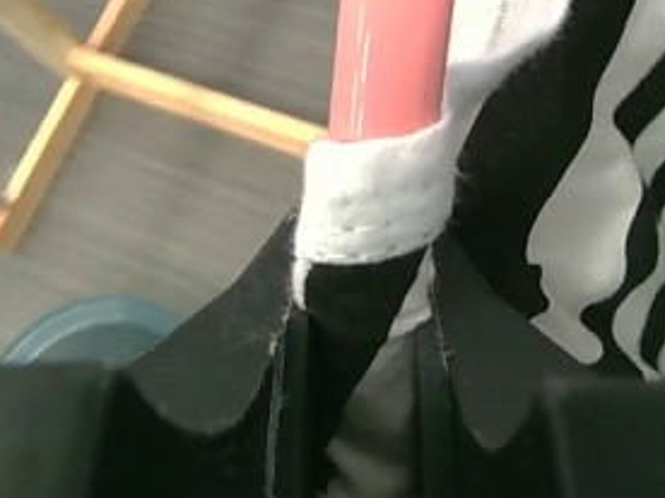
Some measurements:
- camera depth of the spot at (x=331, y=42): 631 millimetres.
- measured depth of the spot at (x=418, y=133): 102 millimetres.
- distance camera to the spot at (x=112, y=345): 533 millimetres.
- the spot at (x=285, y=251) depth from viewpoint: 121 millimetres.
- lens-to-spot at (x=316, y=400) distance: 100 millimetres.
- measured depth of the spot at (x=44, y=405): 36 millimetres.
